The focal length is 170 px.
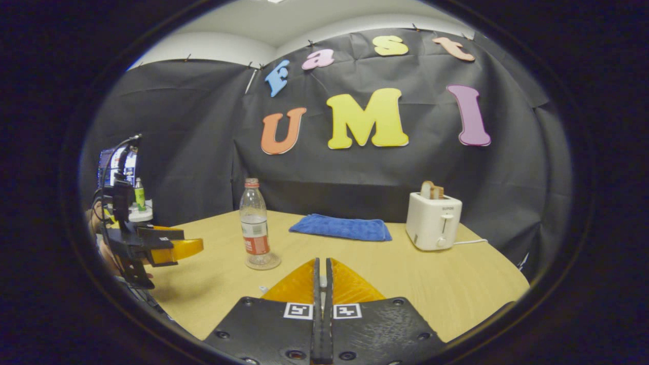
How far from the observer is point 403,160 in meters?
0.567

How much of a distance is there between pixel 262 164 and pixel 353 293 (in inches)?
36.44

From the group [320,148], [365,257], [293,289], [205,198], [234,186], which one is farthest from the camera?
[234,186]

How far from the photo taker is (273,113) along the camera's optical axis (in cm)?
92.4

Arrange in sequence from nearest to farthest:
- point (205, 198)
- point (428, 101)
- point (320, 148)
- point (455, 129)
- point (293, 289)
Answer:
point (293, 289), point (455, 129), point (428, 101), point (320, 148), point (205, 198)

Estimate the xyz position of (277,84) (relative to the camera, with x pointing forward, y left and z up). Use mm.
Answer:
(939, 340, 800)

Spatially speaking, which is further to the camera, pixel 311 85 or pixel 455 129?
pixel 311 85

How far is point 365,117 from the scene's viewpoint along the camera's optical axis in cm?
64.1

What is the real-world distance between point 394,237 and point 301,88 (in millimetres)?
999

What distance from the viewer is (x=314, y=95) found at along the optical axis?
78.7 centimetres

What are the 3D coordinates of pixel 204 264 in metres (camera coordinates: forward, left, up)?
(0.275, 0.304, -0.231)

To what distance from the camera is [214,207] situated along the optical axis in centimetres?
92.2

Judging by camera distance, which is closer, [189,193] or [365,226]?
[365,226]

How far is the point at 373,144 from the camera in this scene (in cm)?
63.2

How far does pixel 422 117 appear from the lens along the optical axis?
505 mm

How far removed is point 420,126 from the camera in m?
0.514

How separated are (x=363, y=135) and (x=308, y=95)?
45.1 centimetres

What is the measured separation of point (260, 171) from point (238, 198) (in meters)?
0.309

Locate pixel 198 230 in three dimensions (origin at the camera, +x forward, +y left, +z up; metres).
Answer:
(0.476, 0.506, -0.212)

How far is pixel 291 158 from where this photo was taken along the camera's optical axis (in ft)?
2.701

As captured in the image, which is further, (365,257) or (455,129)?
(455,129)

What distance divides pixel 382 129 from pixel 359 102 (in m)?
0.192

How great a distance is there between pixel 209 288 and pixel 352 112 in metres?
0.850
